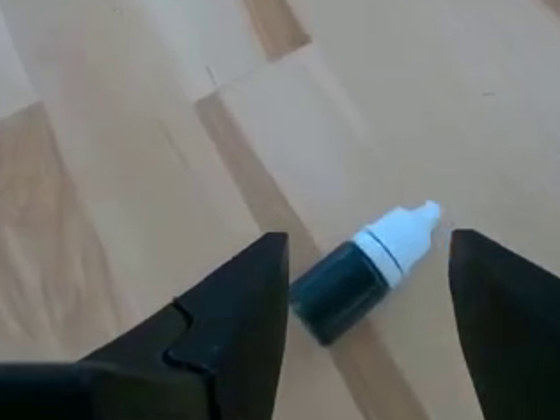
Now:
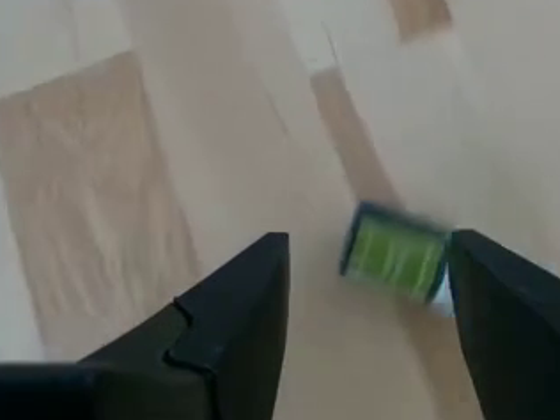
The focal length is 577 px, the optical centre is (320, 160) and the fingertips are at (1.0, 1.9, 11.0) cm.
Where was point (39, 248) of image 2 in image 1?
out of view
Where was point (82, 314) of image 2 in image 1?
[9, 339]
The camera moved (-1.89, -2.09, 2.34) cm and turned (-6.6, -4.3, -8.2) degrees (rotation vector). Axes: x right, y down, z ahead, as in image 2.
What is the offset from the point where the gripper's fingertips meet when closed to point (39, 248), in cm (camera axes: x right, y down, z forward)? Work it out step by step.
Same point in image 1: out of view, so can't triangulate
Estimated depth: about 15.4 cm
Right of the camera = (x - centre x) * depth / focal length = (39 - 320) * 15.4 / 577 = -7.5 cm
Down from the camera = (y - centre y) * depth / focal length = (248 - 160) * 15.4 / 577 = 2.3 cm
Offset = (right, down, depth) - fingertips = (-7.5, 2.3, 15.4) - (1.0, 1.9, 11.0) = (-8.5, 0.4, 4.4) cm
Between the fingers? no
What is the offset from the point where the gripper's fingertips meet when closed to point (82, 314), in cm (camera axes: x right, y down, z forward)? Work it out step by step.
Same point in image 1: (9, 339)
Lens distortion: small
Corrected for the turn = (9, 339) rotated by (6.6, 4.3, 8.2) degrees = (53, 223)
Disparity in y = 223 - 314 = -91 px
Pixels from centre = 223 - 160 = 63 px
Depth = (focal length * move down - pixels from centre * move ahead) / disparity = (577 * (-2.09) - 63 * 2.34) / (-91) = (-1205.93 - 147.42) / (-91) = -1353.35 / (-91) = 14.9 cm
Right of the camera = (x - centre x) * depth / focal length = (82 - 320) * 14.9 / 577 = -6.1 cm
Down from the camera = (y - centre y) * depth / focal length = (314 - 160) * 14.9 / 577 = 4.0 cm
Offset = (right, down, depth) - fingertips = (-6.1, 4.0, 14.9) - (1.0, 1.9, 11.0) = (-7.1, 2.1, 3.9) cm
Between the fingers? no
